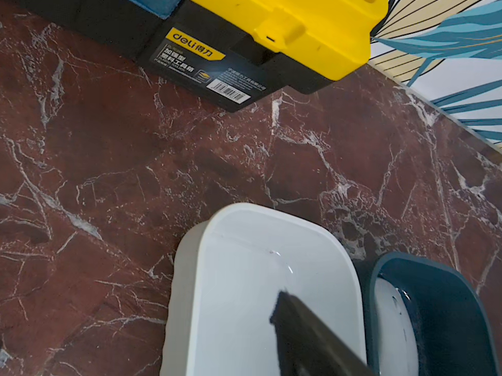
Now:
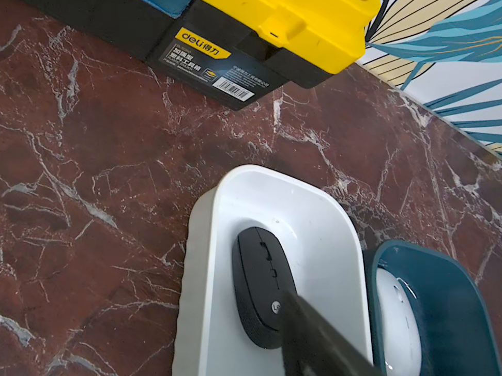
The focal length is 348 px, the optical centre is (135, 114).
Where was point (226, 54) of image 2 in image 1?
[220, 56]
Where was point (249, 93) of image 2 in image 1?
[245, 95]
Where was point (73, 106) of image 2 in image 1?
[57, 109]
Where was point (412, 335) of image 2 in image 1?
[410, 347]
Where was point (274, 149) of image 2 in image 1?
[272, 152]
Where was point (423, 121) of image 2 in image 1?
[429, 119]
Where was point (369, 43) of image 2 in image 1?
[375, 38]
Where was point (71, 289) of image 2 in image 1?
[51, 306]
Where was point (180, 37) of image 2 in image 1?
[171, 37]
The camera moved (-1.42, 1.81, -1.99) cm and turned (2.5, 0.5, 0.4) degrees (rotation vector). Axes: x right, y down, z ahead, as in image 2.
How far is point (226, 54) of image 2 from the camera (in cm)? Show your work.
Match in image 1: (220, 56)
Lens distortion: small
Without the rotation = (220, 56) rotated by (-2.5, -0.5, -0.4) degrees = (216, 71)
Parallax in y = 71 − 54 = 17 px
Pixels from centre = 71 − 114 = -43 px
Depth = (focal length × move down − pixels from centre × move ahead) ÷ parallax = (348 × 1.81 − (-43) × (-1.99)) ÷ 17 = (629.88 − 85.57) ÷ 17 = 544.31 ÷ 17 = 32.0 cm
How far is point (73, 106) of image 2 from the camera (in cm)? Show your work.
Match in image 1: (57, 109)
Lens distortion: small
Without the rotation = (57, 109) rotated by (-2.5, -0.5, -0.4) degrees = (54, 125)
Parallax in x = 54 − 73 = -19 px
Pixels from centre = 54 − 135 = -81 px
Depth = (focal length × move right − pixels from centre × move ahead) ÷ parallax = (348 × (-1.42) − (-81) × (-1.99)) ÷ (-19) = (-494.16 − 161.19) ÷ (-19) = -655.35 ÷ (-19) = 34.5 cm
